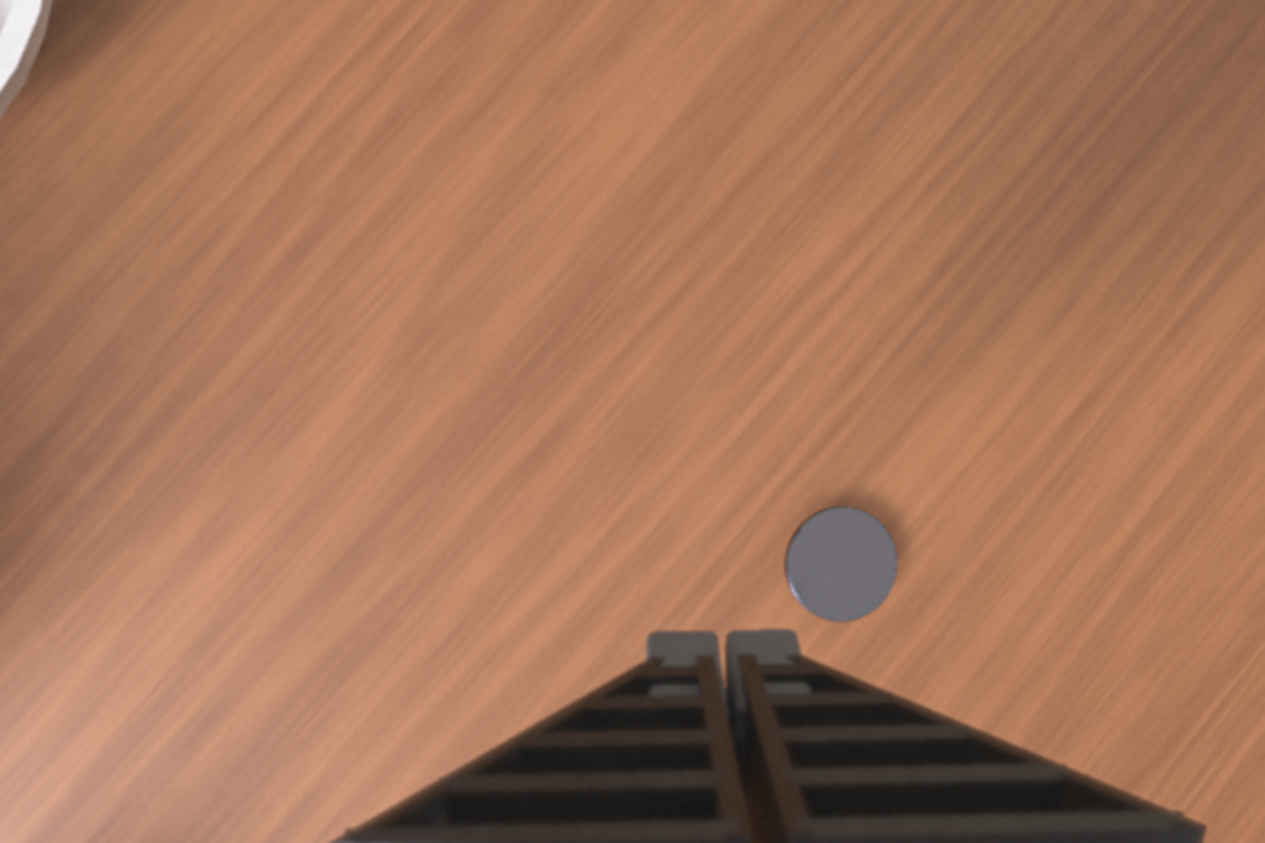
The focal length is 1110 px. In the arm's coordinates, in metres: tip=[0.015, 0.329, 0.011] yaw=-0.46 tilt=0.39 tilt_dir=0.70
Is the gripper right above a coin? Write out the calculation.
Coin: pixel (841, 563)
Spot straight below the gripper: (658, 627)
Error right in the image ≈ 0.032 m
Error up in the image ≈ 0.010 m
Image right, in the arm's axes = (cos(yaw), sin(yaw)) = (cos(-0.46), sin(-0.46)) = (0.896, -0.444)
Image up, in the arm's axes = (-sin(yaw), cos(yaw)) = (0.444, 0.896)
Move = error right × image right + error up × image up = 0.032 × (0.896, -0.444) + 0.010 × (0.444, 0.896) = (0.033, -0.005) m
Target = tip + move = (0.015, 0.329) + (0.033, -0.005) = (0.048, 0.324) m
Distance to move = √(0.033² + (-0.005)²) = 0.033 m
Lined up (within 0.02 m)? 0.033 ≥ 0.02, so no
